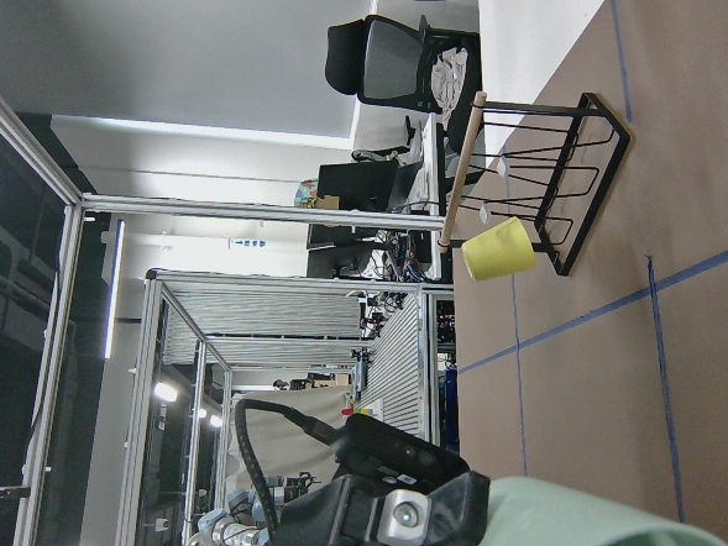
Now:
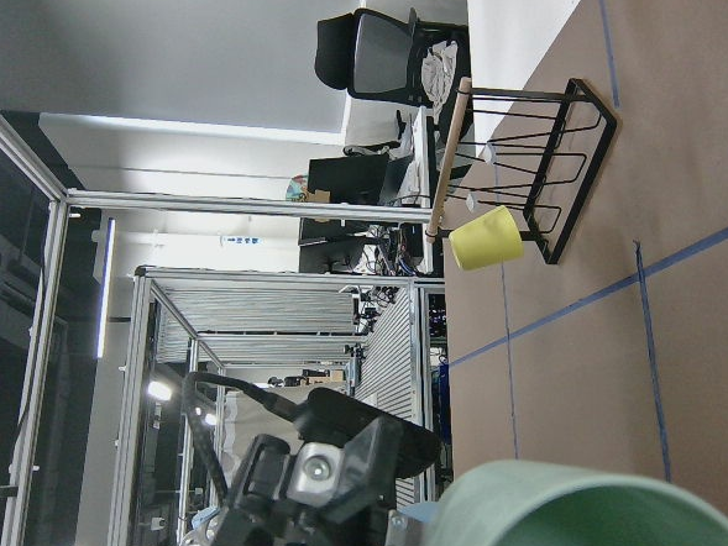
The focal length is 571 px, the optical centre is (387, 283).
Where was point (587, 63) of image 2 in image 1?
[600, 78]
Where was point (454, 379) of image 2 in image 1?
[462, 387]
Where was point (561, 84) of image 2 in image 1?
[574, 97]
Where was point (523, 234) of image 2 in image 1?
[535, 245]
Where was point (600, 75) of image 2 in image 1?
[612, 90]
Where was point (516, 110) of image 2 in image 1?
[527, 123]
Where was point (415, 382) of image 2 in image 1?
[423, 388]
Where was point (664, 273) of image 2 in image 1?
[675, 288]
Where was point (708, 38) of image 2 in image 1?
[722, 58]
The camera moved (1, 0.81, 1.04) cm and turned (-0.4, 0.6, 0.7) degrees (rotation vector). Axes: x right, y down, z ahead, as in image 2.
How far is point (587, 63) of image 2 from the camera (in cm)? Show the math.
Same point in image 1: (600, 78)
Lens distortion: small
Without the rotation = (600, 78) rotated by (0.4, -0.6, -0.7) degrees = (591, 72)
Parallax in y = 72 − 63 = 9 px, too small to triangulate
Depth by eye ≈ 74.9 cm
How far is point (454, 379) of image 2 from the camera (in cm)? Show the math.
Same point in image 1: (462, 387)
Lens distortion: small
Without the rotation = (462, 387) rotated by (0.4, -0.6, -0.7) degrees = (457, 382)
Parallax in x = 457 − 454 = 3 px, too small to triangulate
Depth by eye ≈ 133.5 cm
